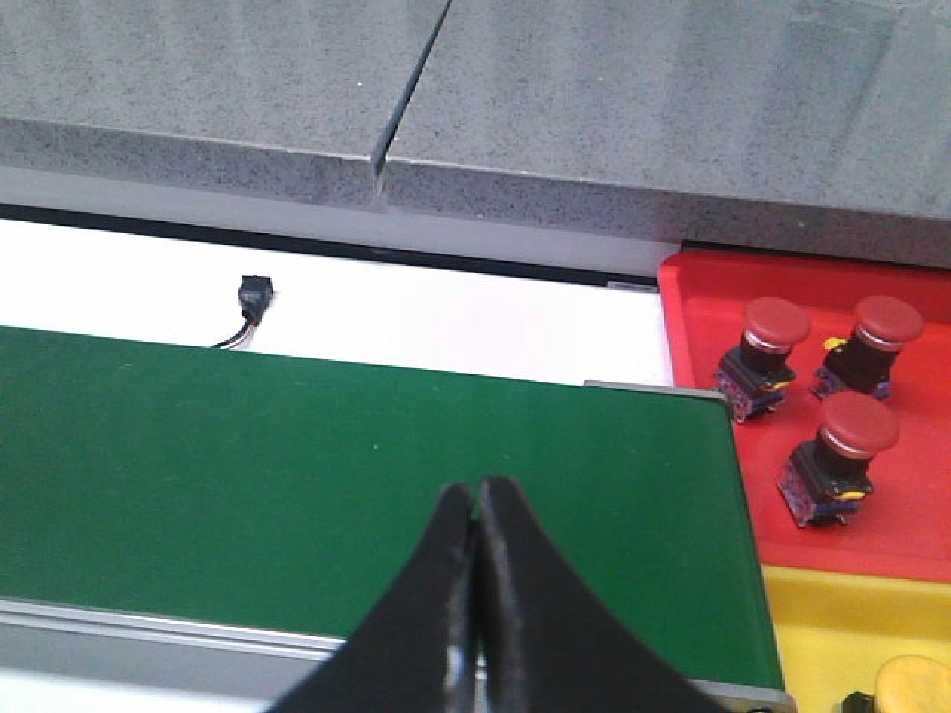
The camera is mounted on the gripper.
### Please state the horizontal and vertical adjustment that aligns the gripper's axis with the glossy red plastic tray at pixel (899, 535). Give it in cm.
right by 23.2 centimetres, then down by 17.4 centimetres

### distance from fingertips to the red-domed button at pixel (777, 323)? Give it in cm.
35.4 centimetres

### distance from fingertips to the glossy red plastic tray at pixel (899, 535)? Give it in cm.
38.2 centimetres

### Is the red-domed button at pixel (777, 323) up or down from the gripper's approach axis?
down

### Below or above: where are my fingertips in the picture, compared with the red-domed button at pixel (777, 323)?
below

